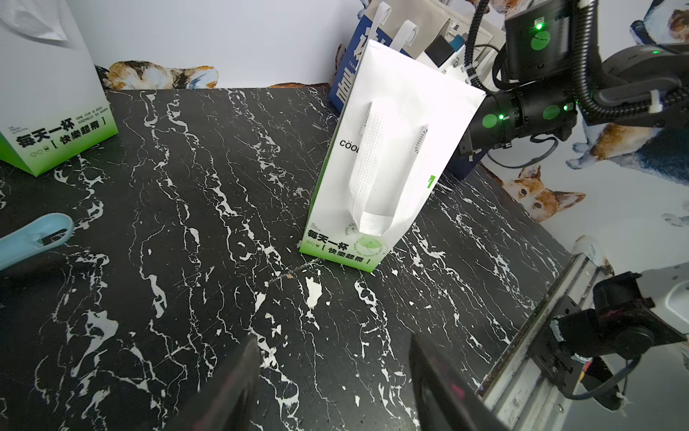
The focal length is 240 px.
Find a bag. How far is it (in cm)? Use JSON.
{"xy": [410, 110], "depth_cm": 21.6}
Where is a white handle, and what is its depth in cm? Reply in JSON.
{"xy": [374, 225], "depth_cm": 27.4}
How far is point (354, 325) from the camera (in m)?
0.333
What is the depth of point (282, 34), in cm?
55.9
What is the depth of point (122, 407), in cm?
22.4
